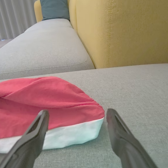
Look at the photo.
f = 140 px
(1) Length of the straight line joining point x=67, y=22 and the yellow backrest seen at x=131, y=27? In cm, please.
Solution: About 169 centimetres.
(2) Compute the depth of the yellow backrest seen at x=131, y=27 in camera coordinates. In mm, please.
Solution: About 502 millimetres.
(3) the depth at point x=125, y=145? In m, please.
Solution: About 0.07 metres.
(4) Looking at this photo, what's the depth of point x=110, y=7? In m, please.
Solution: About 0.49 metres.
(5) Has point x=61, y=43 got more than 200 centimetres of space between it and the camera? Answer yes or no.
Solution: No.
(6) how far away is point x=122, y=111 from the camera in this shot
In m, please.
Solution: About 0.23 metres.
